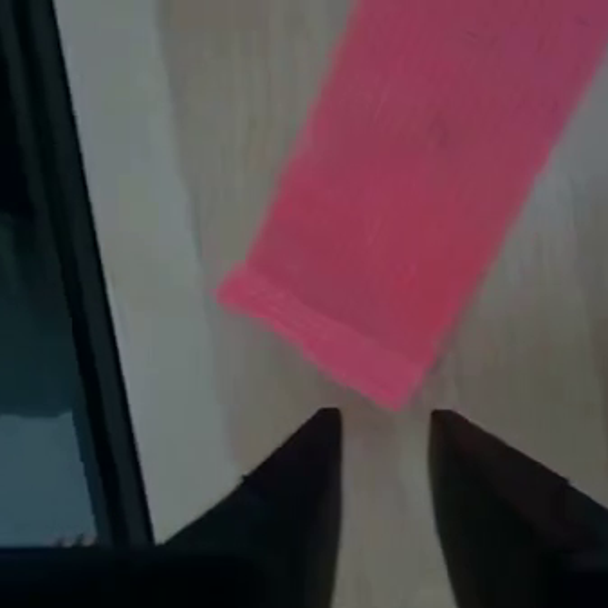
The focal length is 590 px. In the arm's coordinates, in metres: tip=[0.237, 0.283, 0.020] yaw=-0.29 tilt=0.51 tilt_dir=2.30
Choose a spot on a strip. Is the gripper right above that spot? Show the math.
Strip: pixel (462, 73)
Where the gripper would land: (412, 412)
Gap right in the picture: about 0.008 m
Gap up in the picture: about 0.066 m
Picture right, in the arm's axes = (cos(yaw), sin(yaw)) = (cos(-0.29), sin(-0.29)) = (0.958, -0.286)
Picture up, in the arm's axes = (-sin(yaw), cos(yaw)) = (0.286, 0.958)
Move = gap right * picture right + gap up * picture up = 0.008 * (0.958, -0.286) + 0.066 * (0.286, 0.958) = (0.027, 0.061) m
Target = tip + move = (0.237, 0.283) + (0.027, 0.061) = (0.264, 0.344) m
Length of the move = sqrt(0.027^2 + 0.061^2) = 0.067 m
Lined up (within 0.02 m)? 0.067 >= 0.02, so no
